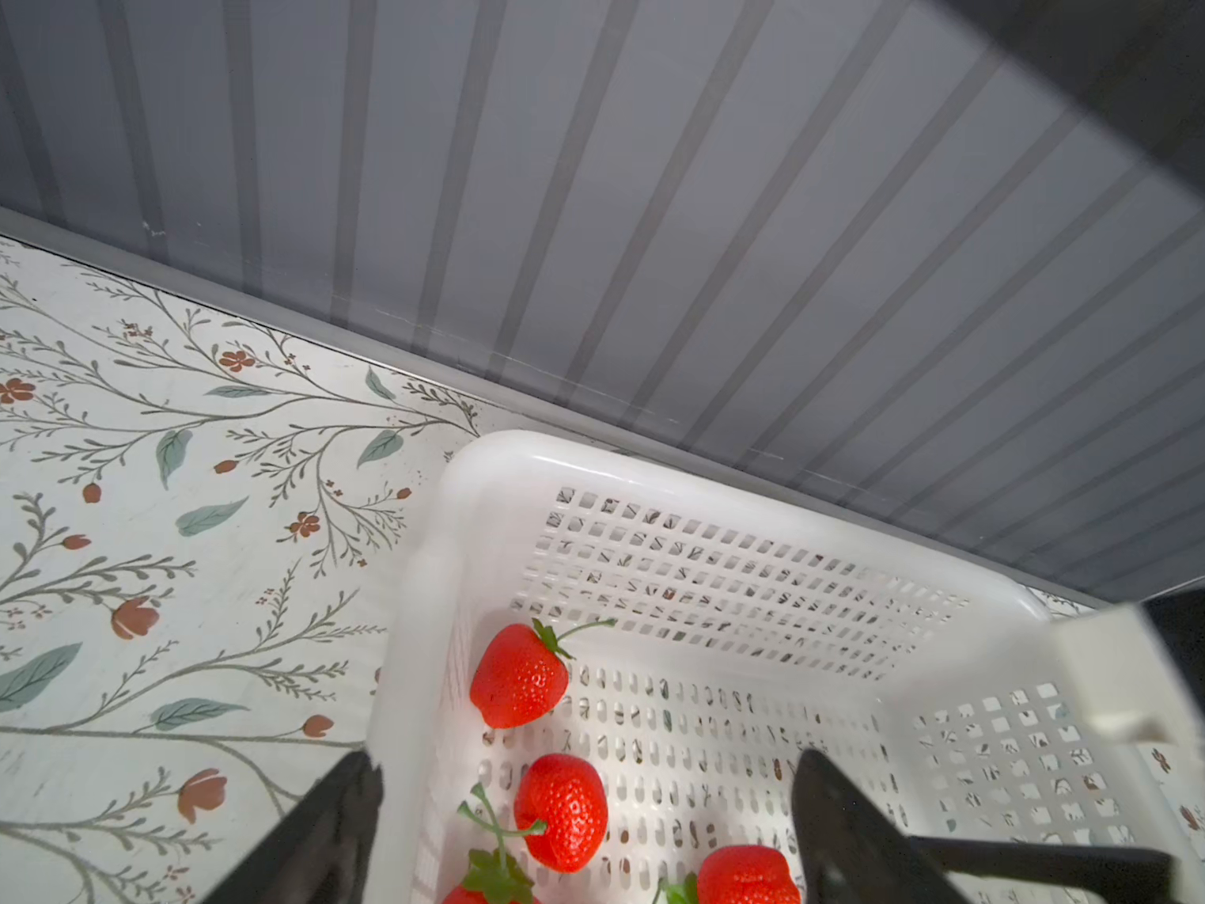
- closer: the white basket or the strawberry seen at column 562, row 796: the strawberry
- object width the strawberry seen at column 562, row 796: 37 millimetres
